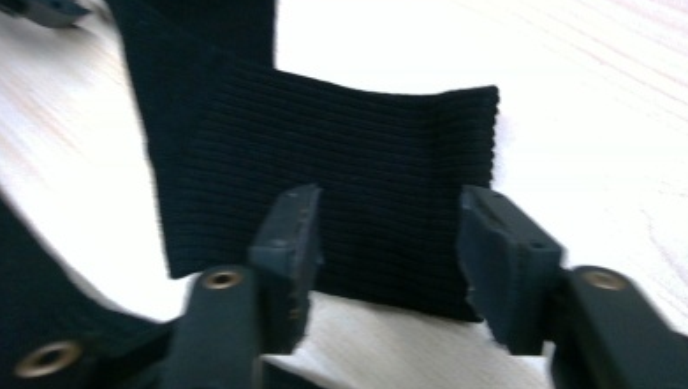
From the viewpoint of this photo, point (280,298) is 7.0 centimetres away.
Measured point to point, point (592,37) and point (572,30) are 0.8 centimetres apart.
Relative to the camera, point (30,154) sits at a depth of 15.4 centimetres.
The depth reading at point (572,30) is 15.0 centimetres.
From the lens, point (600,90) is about 14.0 centimetres away.
